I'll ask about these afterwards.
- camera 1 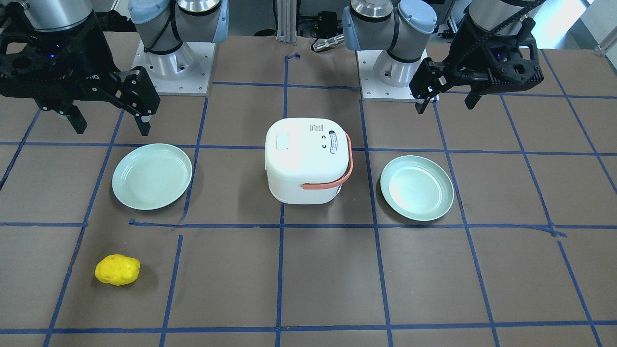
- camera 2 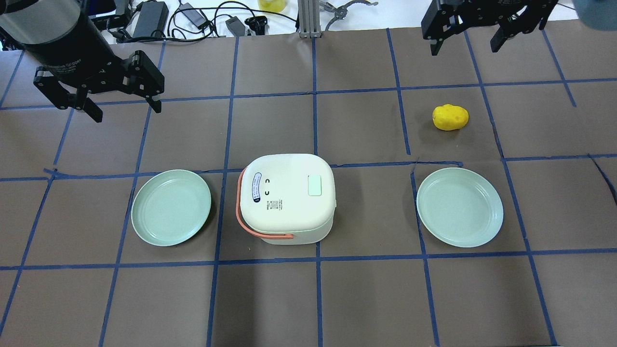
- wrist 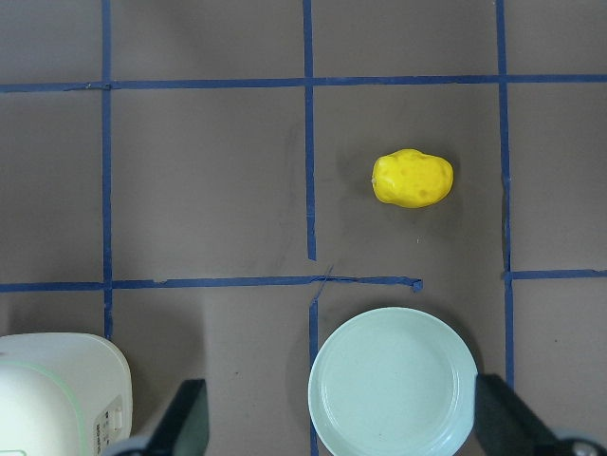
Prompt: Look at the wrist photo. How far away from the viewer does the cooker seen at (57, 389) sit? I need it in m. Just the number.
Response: 0.367

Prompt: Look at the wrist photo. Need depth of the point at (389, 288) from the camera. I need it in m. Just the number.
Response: 0.531

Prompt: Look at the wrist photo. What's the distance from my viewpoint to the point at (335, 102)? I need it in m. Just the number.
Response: 0.531

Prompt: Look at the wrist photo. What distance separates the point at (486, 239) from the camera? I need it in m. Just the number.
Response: 0.532

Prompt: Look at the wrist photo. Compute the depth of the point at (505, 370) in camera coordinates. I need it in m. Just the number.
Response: 0.532

